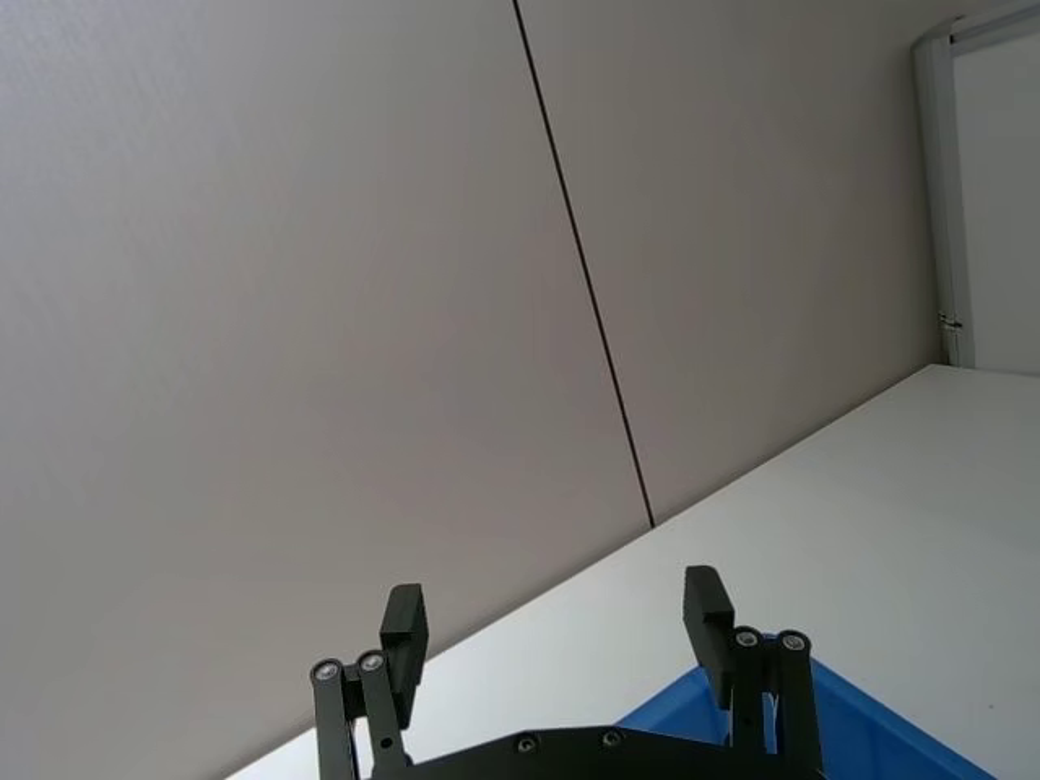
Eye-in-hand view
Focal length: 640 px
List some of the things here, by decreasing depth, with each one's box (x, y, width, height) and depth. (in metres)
whiteboard: [916, 3, 124, 372]; 0.589 m
blue plastic bin: [619, 661, 375, 119]; 0.290 m

